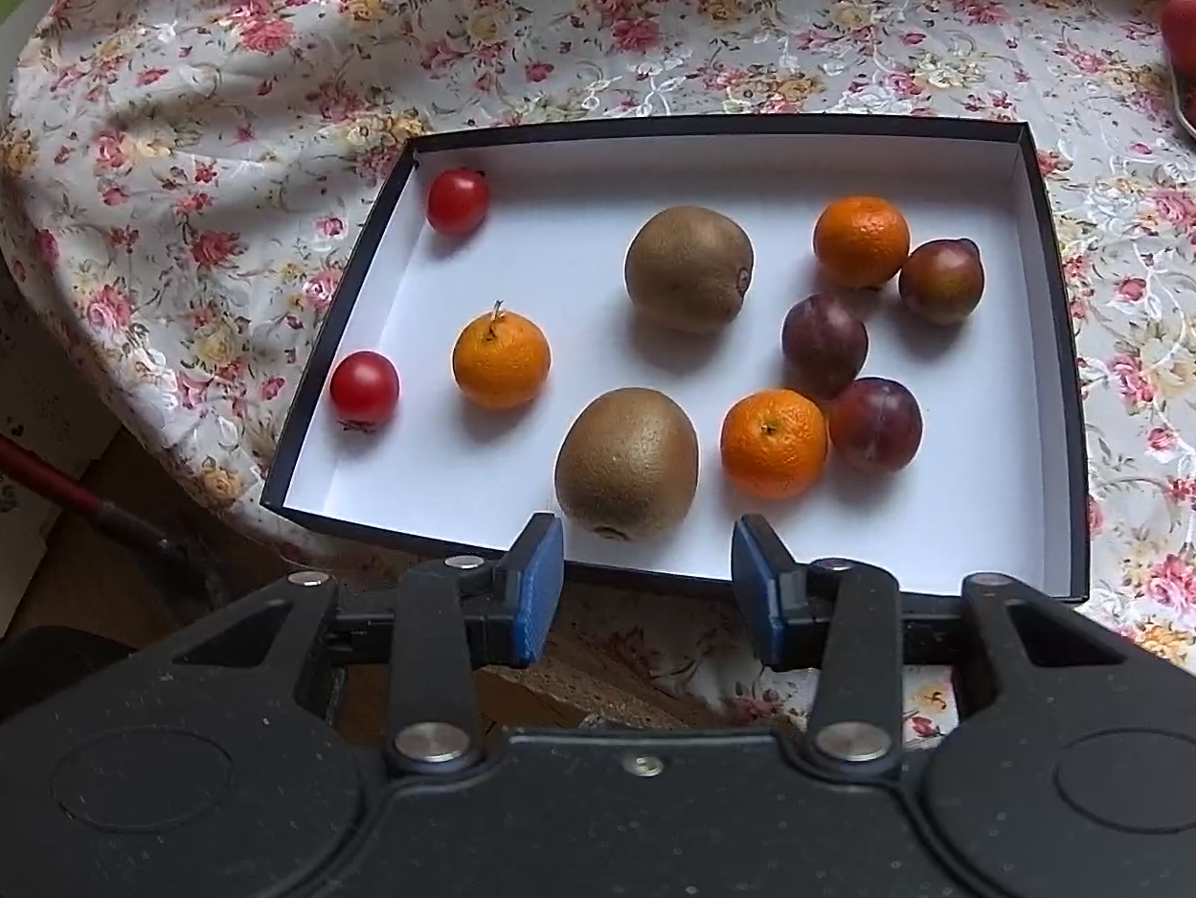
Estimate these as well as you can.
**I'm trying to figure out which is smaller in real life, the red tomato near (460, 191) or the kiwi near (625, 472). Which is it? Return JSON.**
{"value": "red tomato"}

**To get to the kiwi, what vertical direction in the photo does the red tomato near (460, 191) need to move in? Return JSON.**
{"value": "down"}

